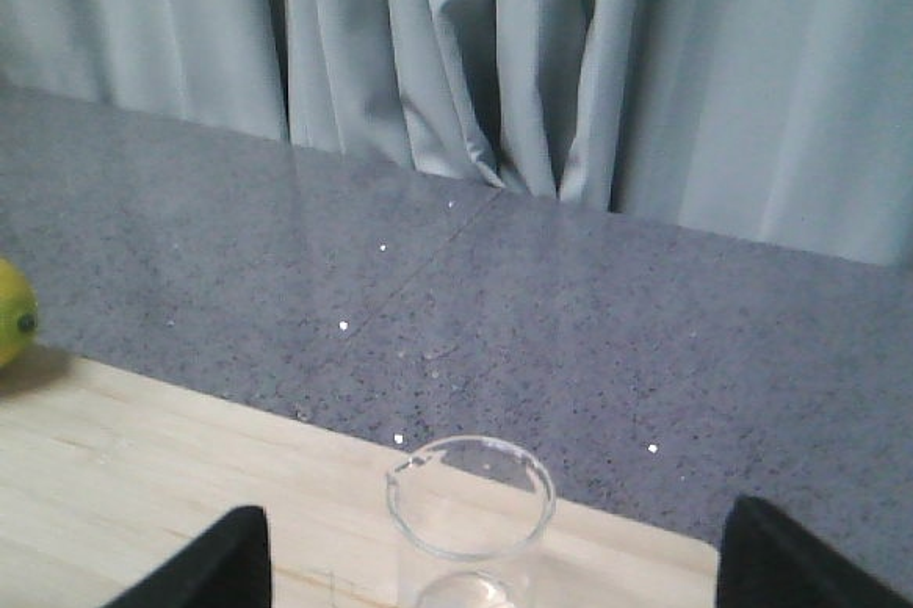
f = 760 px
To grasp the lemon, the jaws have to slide left.
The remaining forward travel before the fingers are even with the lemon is 0.217 m.
